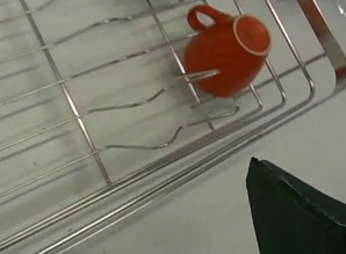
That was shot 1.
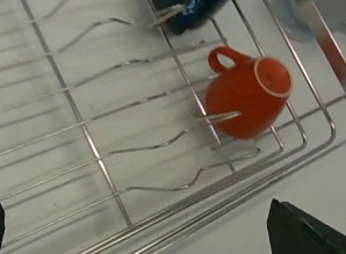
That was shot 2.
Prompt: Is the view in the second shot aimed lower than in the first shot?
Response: No.

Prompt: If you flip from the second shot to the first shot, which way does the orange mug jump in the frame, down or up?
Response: Up.

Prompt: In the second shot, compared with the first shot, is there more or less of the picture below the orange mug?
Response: Less.

